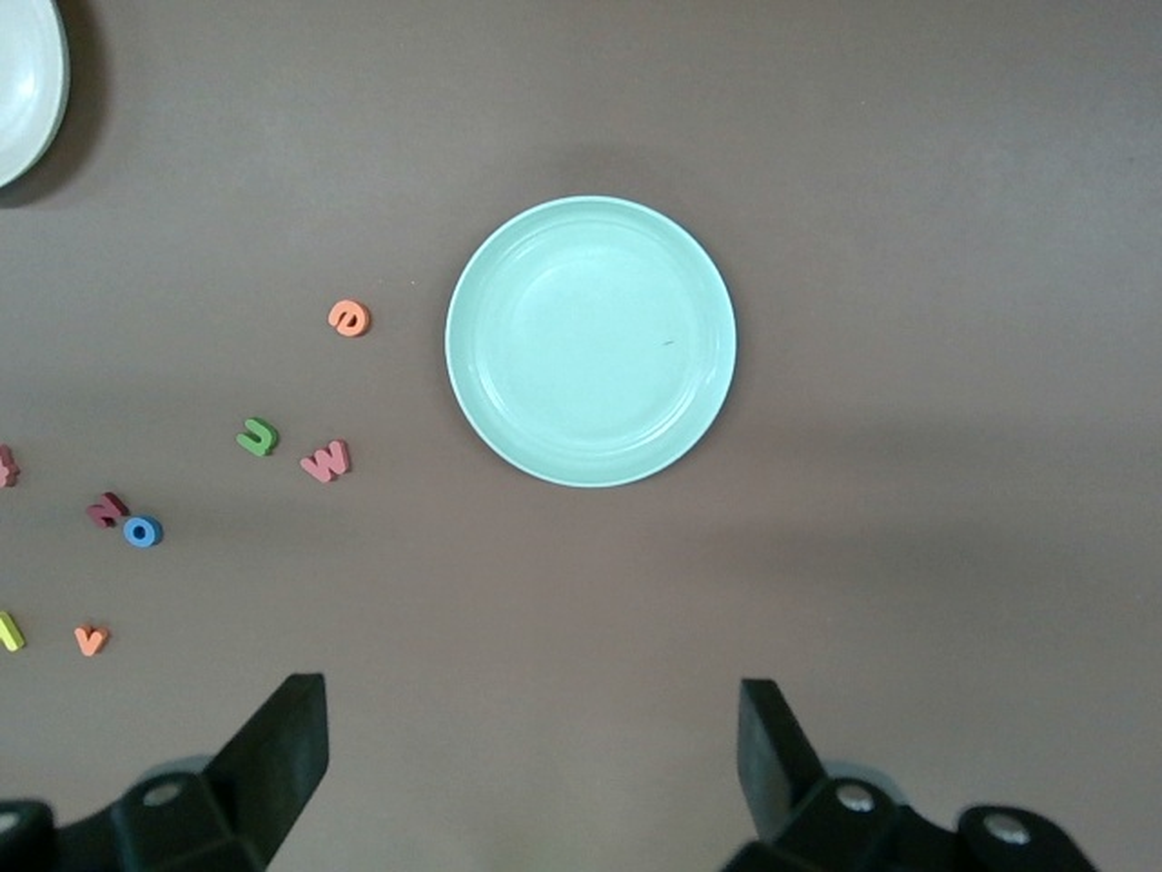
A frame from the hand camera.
1. Does a 80 mm opening suffice to grasp the pale green plate at column 590, row 342 across its width? Return a boolean.
false
2. Say the depth of the pale green plate at column 590, row 342.
roughly 500 mm
